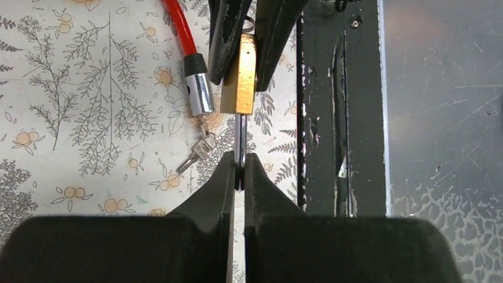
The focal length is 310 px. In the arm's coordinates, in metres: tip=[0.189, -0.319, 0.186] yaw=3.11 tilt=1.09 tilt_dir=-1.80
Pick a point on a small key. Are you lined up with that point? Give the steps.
Small key: at (203, 147)
Where the gripper would land, going straight down: (183, 165)
Error right in the picture ~ 0.019 m
Error up in the picture ~ 0.019 m
Picture right, in the arm's axes = (cos(yaw), sin(yaw)) = (cos(3.11), sin(3.11)) = (-1.000, 0.032)
Picture up, in the arm's axes = (-sin(yaw), cos(yaw)) = (-0.032, -1.000)
Move = error right * picture right + error up * picture up = 0.019 * (-1.000, 0.032) + 0.019 * (-0.032, -1.000) = (-0.020, -0.018) m
Target = tip + move = (0.189, -0.319) + (-0.020, -0.018) = (0.169, -0.337) m
Length of the move = sqrt((-0.020)**2 + (-0.018)**2) = 0.027 m
Lined up (within 0.02 m)? 0.027 >= 0.02, so no
